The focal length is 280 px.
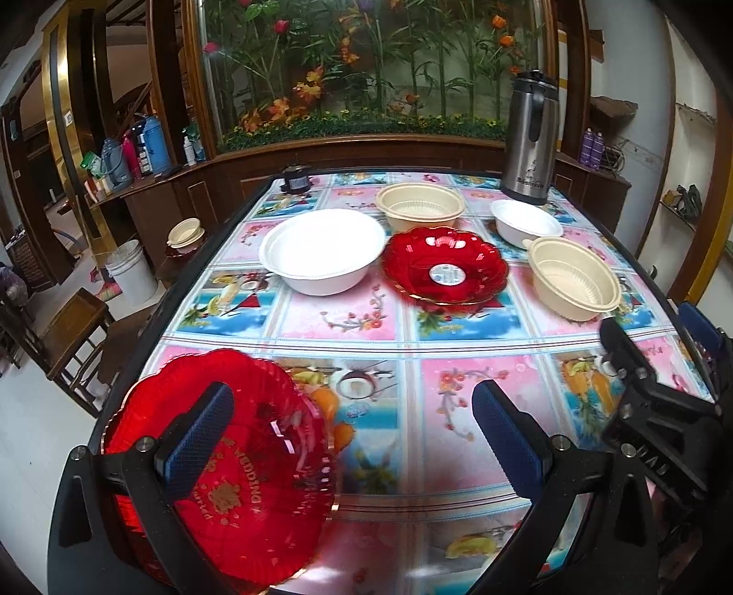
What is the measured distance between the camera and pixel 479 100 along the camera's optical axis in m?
1.053

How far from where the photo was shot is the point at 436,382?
237 millimetres

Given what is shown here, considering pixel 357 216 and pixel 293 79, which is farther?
pixel 293 79

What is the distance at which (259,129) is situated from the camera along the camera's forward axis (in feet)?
3.876

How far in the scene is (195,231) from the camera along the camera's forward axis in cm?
94.4

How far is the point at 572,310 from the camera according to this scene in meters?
0.247

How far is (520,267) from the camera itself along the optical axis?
0.352 meters

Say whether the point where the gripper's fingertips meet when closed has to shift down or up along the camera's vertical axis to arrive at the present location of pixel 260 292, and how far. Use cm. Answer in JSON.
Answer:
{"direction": "up", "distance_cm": 4.5}

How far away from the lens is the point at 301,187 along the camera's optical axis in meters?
0.591

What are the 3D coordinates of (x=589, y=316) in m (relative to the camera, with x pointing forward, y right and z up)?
(0.245, 0.279, -0.019)

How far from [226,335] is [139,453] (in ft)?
0.837

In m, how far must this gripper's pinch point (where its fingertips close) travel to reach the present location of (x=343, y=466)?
0.109

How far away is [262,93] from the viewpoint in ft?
3.503

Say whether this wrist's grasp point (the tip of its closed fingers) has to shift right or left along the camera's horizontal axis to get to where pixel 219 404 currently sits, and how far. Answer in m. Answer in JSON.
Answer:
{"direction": "left", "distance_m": 0.049}

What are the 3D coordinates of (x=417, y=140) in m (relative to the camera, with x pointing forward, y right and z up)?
(1.144, 0.302, 0.746)

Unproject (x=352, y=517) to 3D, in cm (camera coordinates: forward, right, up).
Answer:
(15.6, 0.0, -15.3)

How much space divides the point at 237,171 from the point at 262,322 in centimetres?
129.1

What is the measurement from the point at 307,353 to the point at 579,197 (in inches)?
64.16

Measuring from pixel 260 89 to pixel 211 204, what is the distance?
2.244 feet

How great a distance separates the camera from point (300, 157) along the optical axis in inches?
48.51

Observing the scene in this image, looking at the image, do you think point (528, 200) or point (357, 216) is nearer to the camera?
point (357, 216)

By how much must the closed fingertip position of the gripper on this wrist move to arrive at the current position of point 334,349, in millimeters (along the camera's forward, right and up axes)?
(145, -18, -14)

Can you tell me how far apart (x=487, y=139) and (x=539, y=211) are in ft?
3.440

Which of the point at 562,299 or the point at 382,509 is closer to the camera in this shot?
the point at 382,509

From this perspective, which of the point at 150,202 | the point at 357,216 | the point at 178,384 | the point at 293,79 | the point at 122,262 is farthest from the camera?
the point at 122,262

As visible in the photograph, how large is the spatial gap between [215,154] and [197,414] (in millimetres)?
1563

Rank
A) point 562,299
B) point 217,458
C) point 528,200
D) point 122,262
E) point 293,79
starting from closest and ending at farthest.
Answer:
point 217,458, point 562,299, point 528,200, point 293,79, point 122,262
